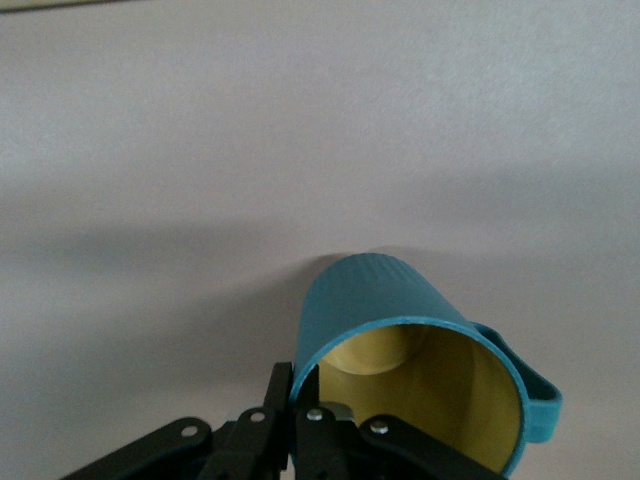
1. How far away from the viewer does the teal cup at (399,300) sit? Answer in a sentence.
The depth at the teal cup at (399,300) is 143 millimetres.
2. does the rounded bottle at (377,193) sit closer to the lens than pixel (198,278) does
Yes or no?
There isn't a rounded bottle in this view.
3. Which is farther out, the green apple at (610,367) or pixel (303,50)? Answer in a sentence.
I don't see any green apple in this image.
